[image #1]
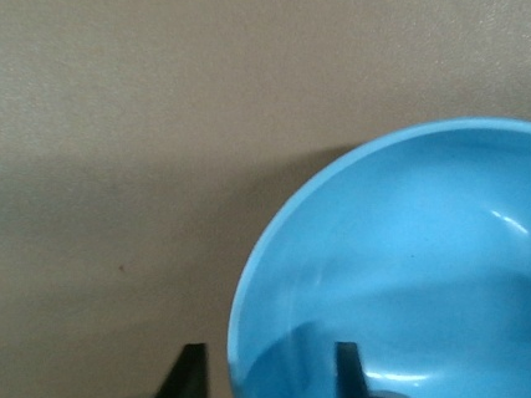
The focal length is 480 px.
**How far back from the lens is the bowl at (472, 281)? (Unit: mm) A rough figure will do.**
Approximately 177 millimetres.

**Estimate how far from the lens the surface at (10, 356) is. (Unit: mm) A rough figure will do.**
Looks like 201 millimetres.

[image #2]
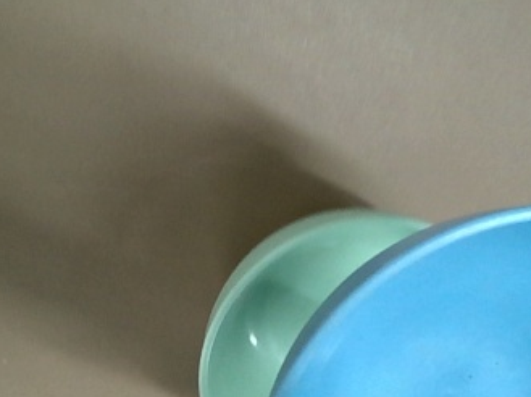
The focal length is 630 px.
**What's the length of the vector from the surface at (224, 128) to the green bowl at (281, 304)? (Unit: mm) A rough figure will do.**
Approximately 83 millimetres.

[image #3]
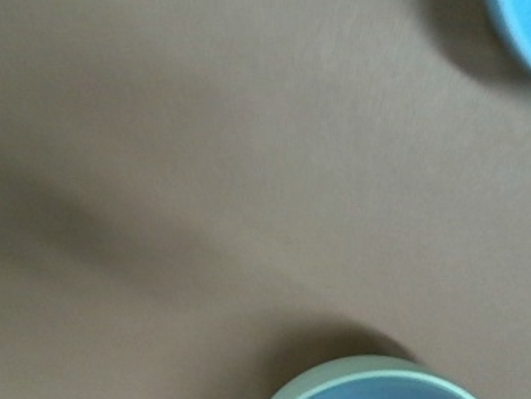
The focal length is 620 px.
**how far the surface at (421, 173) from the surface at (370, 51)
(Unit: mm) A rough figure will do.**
approx 63 millimetres

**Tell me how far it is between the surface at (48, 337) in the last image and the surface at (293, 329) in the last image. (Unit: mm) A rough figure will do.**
The distance is about 123 millimetres.

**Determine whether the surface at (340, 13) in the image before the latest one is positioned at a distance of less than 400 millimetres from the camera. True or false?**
True

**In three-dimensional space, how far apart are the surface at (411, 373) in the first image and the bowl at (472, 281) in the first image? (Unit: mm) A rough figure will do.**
Roughly 43 millimetres in a straight line.

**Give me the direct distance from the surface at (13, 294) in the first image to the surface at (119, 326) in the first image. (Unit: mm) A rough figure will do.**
It comes to 43 millimetres.

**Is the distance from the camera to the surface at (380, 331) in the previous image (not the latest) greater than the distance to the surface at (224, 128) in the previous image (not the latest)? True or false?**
False

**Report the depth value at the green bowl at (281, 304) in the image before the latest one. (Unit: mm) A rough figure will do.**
About 285 millimetres.

